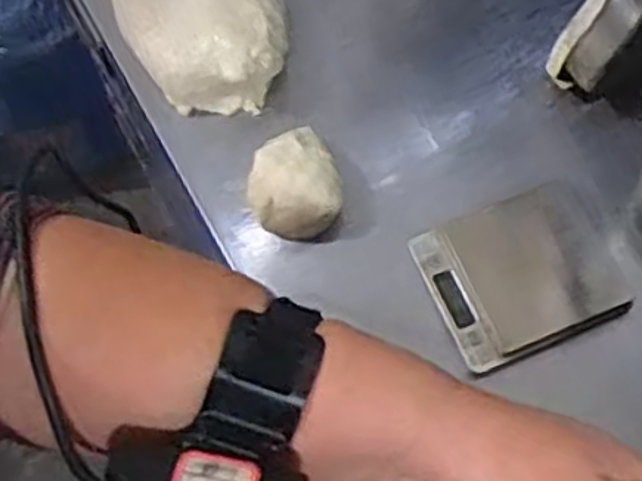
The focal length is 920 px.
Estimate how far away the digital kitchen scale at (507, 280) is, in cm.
62.7
